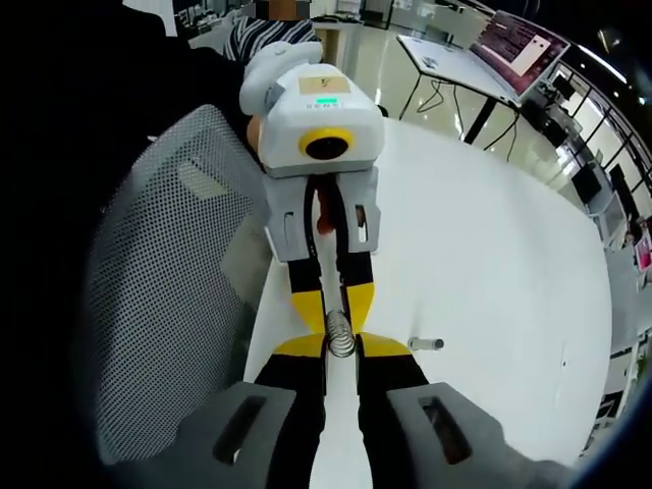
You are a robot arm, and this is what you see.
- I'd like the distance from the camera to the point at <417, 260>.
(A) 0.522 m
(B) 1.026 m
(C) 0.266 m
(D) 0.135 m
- C
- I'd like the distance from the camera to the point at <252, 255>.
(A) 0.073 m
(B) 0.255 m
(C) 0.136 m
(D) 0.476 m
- B
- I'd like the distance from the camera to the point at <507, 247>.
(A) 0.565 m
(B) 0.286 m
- B
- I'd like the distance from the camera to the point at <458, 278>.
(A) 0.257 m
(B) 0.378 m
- A
